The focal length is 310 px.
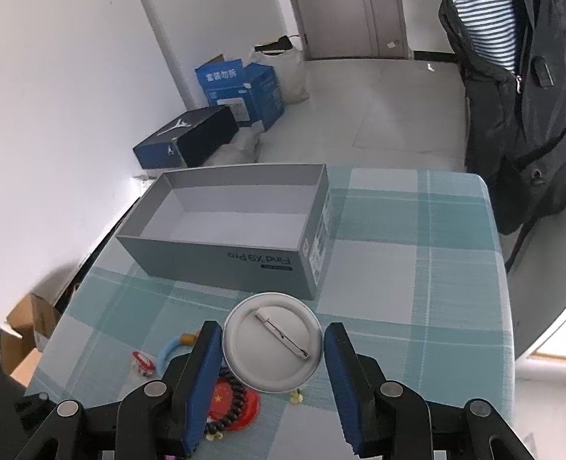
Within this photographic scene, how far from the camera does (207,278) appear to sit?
10.20 inches

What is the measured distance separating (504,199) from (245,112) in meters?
1.214

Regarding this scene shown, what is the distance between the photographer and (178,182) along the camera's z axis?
318 millimetres

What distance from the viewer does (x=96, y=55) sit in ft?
2.692

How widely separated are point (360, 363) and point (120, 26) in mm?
1318

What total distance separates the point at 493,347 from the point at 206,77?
145.3 centimetres

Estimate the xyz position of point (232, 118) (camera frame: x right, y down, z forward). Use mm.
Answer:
(-201, -454, 1166)

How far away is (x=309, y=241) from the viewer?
21.5 centimetres

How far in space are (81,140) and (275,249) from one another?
3.319 ft

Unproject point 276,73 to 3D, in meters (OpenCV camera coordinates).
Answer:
(-0.031, -0.793, 1.397)

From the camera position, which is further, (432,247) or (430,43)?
(430,43)

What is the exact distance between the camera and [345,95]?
1552 millimetres

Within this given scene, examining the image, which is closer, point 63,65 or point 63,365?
point 63,365

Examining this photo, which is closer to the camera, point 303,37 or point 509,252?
point 509,252

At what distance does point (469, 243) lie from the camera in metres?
0.231

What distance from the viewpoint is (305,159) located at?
1160mm

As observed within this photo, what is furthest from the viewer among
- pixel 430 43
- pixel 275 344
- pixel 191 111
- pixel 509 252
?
pixel 430 43

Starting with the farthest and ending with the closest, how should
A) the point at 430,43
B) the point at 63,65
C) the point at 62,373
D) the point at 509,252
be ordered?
the point at 430,43, the point at 63,65, the point at 509,252, the point at 62,373

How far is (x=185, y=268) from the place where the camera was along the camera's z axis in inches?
10.07

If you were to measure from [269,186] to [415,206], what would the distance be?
142 mm

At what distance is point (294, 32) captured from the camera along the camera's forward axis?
2094 mm

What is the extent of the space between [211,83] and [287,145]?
0.483 m

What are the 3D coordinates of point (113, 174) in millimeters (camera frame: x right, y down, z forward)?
(-632, -219, 1008)
